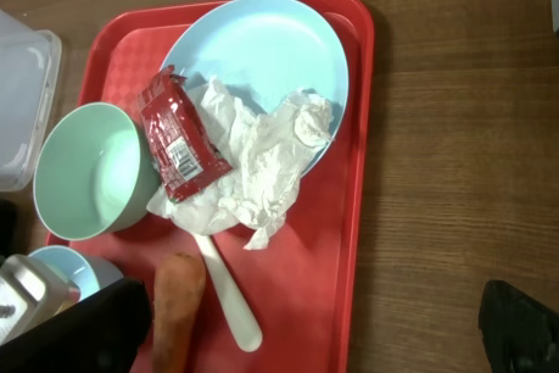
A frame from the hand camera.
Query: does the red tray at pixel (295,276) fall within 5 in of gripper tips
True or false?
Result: false
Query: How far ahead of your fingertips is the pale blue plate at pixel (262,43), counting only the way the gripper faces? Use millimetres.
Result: The pale blue plate at pixel (262,43) is 293 mm ahead.
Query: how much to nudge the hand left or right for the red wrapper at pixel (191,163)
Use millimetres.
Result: That's 95 mm to the left.
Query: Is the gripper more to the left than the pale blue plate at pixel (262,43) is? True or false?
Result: false
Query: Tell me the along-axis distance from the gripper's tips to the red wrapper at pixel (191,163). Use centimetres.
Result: It's 21 cm.
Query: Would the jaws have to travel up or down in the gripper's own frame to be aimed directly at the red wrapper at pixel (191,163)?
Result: In the end effector's frame, the vertical direction toward the red wrapper at pixel (191,163) is down.
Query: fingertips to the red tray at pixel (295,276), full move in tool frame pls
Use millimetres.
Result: The hand-frame displacement from the fingertips to the red tray at pixel (295,276) is 13 mm to the left, 140 mm down and 164 mm forward.
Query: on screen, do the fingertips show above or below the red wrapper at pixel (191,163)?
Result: The fingertips appear below the red wrapper at pixel (191,163) in the picture.
